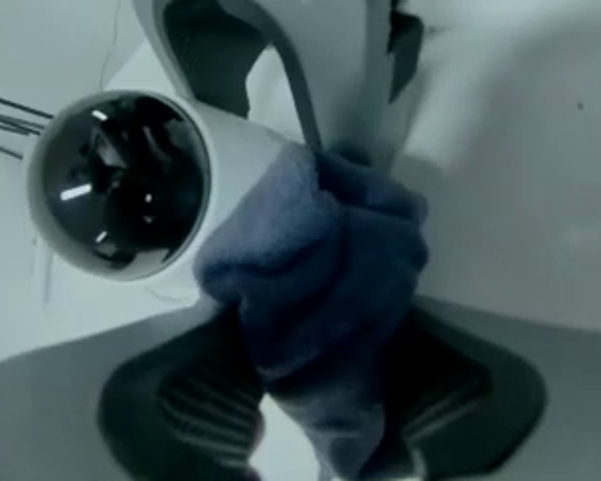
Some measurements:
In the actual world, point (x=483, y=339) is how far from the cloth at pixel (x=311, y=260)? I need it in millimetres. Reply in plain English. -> Close to 53 mm.
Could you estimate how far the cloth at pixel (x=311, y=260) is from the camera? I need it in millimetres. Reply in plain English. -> Maybe 88 mm.
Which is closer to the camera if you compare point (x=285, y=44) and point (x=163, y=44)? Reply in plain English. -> The closer one is point (x=285, y=44).
